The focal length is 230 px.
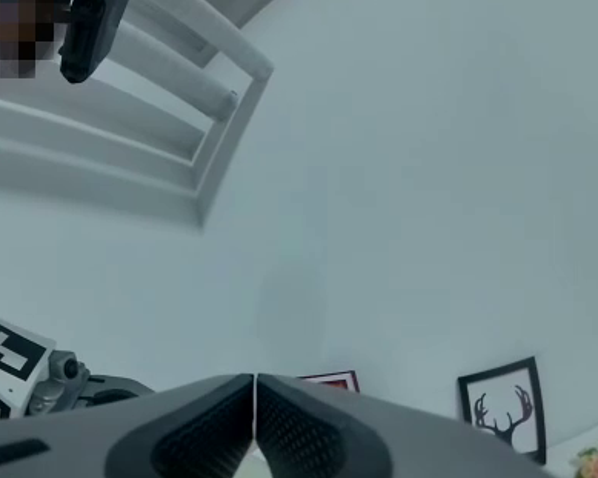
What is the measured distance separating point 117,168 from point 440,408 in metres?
1.045

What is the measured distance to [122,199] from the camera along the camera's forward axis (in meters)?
0.571

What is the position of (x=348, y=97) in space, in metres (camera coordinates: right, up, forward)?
(0.139, 0.371, 0.578)

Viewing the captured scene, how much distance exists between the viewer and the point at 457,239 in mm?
415

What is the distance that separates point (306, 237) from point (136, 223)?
499 mm

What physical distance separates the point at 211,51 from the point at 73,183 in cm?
121.0

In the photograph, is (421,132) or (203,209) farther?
(203,209)

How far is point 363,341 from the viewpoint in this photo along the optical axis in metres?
0.473

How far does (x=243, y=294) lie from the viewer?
65.5 centimetres

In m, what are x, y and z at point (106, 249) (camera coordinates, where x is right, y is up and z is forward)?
(-0.494, -0.020, 0.476)

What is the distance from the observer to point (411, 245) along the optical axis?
18.08 inches

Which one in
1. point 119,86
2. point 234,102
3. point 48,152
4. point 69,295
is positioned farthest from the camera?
point 234,102

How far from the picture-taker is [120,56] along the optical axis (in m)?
0.462

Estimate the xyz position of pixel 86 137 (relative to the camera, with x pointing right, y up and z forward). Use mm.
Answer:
(-649, 344, 523)

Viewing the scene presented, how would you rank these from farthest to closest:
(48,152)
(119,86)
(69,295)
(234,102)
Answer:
(234,102), (119,86), (48,152), (69,295)

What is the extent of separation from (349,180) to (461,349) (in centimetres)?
41.8

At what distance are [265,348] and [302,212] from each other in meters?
0.376

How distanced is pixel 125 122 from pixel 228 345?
0.874 meters

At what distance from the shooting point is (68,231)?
398 mm

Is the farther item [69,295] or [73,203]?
[73,203]

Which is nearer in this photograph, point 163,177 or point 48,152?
point 48,152

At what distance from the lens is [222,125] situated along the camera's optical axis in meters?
0.835

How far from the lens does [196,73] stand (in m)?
0.645
